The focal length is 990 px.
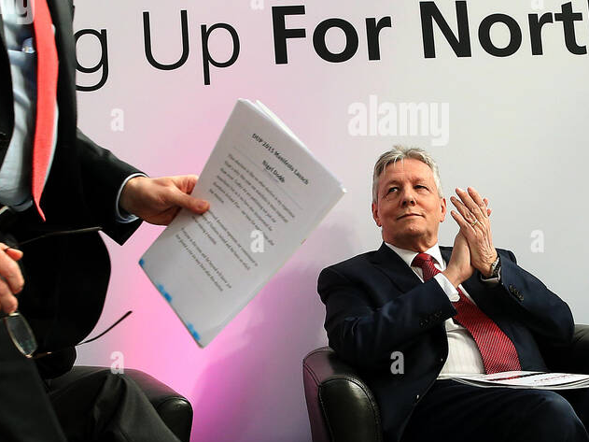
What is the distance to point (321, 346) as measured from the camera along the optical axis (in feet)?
11.5

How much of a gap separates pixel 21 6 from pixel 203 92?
1.90 m

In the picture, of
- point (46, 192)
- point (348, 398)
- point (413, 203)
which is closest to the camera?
point (46, 192)

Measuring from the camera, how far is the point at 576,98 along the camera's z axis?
3.52 metres

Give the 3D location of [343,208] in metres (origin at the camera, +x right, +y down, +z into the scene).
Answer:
(0.18, -0.04, 3.55)

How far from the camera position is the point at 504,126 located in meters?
3.53

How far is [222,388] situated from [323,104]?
3.43ft

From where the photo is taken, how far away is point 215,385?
3.48 metres

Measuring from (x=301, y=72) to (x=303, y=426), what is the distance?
1241 millimetres

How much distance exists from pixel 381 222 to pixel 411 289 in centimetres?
30

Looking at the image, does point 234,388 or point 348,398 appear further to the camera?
point 234,388

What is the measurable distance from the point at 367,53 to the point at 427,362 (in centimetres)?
116

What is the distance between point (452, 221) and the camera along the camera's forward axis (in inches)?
140

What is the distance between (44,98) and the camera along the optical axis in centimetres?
158

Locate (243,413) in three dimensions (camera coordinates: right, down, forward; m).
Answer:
(-0.17, 0.66, 3.49)

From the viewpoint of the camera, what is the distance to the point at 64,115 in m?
1.69

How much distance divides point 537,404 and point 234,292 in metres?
1.33

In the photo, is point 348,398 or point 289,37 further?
point 289,37

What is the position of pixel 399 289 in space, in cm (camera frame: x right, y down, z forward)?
(33, 22, 315)

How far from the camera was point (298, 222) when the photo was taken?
65.5 inches

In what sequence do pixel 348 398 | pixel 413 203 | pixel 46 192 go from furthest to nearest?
1. pixel 413 203
2. pixel 348 398
3. pixel 46 192

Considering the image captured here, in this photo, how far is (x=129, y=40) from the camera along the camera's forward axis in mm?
3465
